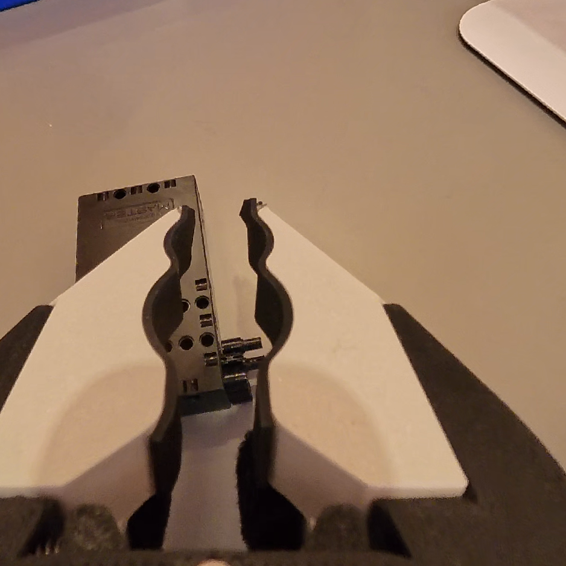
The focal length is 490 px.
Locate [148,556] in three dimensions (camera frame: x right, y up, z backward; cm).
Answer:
(-1.5, -2.9, -5.3)

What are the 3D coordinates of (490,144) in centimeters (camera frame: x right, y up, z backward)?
(10.3, 7.3, -26.3)

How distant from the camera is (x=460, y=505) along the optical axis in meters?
0.067

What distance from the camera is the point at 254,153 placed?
0.264 meters

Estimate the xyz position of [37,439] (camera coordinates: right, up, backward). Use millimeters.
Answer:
(-35, -22, -66)

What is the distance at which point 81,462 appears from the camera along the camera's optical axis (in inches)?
2.51

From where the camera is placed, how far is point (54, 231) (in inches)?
9.38

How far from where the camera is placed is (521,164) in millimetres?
257

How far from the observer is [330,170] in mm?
257

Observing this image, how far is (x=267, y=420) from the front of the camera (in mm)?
75

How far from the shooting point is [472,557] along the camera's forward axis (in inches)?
2.42

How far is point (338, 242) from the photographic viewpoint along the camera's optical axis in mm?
234
